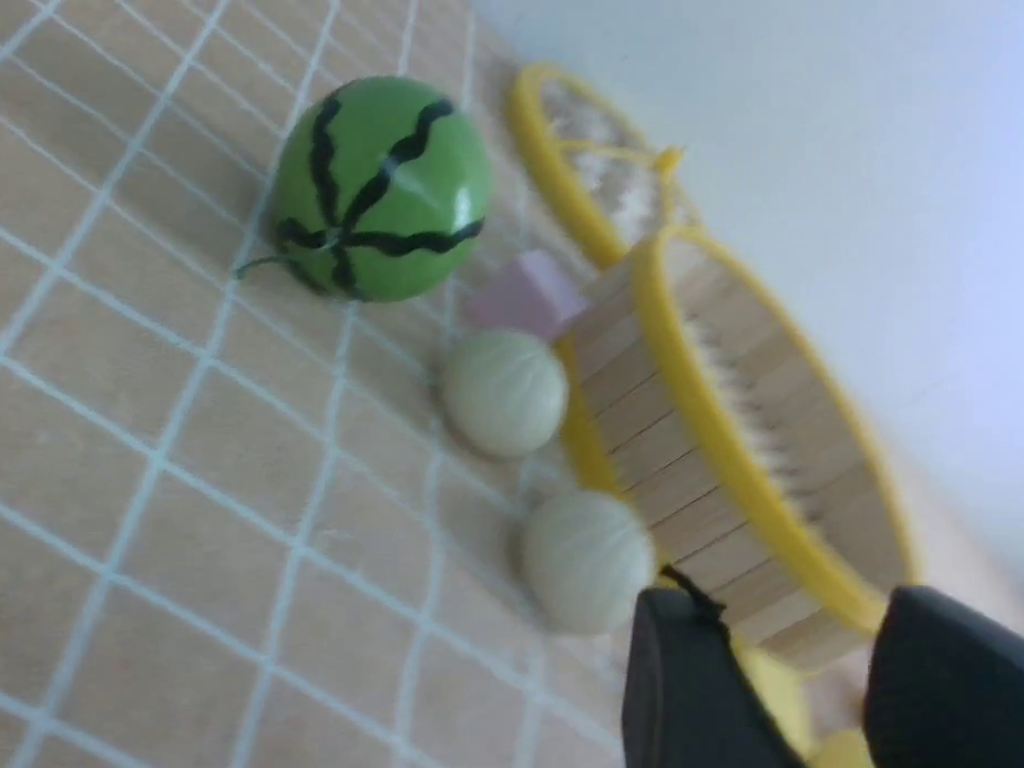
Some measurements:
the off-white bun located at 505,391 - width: 0.046 metres
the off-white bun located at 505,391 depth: 0.359 metres
